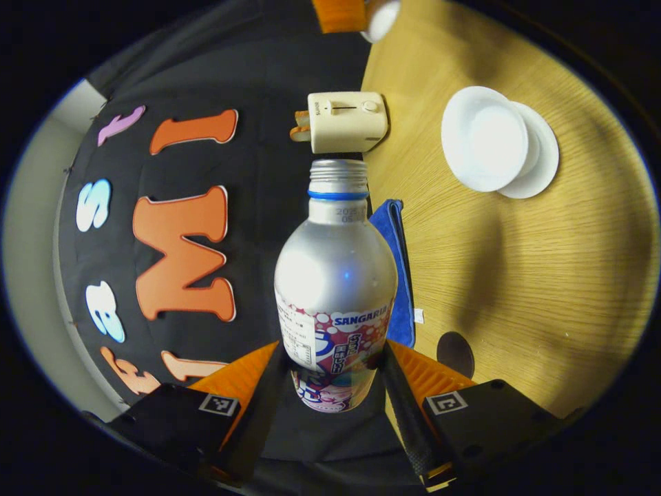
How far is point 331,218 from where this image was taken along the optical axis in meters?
0.090

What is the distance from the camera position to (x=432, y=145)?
23.4 centimetres

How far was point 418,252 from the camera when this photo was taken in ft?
1.028

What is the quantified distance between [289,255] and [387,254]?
4.3 cm

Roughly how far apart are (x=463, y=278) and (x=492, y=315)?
2.34 inches

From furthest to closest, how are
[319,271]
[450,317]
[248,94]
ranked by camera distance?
[248,94] > [450,317] > [319,271]

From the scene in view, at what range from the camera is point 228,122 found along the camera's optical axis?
1.476 feet

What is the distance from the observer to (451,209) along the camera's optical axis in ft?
0.730

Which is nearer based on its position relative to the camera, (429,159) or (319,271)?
(319,271)

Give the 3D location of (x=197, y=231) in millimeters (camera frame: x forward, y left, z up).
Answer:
(451, 314, 45)

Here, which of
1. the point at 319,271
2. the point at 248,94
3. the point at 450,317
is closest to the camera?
the point at 319,271

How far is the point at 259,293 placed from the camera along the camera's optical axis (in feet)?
1.514

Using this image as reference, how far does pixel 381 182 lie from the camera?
446 mm

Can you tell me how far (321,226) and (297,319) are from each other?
47 mm

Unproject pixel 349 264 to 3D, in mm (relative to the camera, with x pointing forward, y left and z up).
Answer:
(85, -7, -7)

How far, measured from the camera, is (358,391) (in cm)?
11.4

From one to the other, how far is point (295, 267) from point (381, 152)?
0.429 m

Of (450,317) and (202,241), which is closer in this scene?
(450,317)

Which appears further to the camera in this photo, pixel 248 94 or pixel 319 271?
pixel 248 94

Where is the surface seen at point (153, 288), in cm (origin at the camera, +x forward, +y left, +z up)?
(41.9, 45.0, -11.4)

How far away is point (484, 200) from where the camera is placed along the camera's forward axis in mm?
164

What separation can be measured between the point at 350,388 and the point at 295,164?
1.825 ft

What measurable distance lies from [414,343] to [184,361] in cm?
56.2
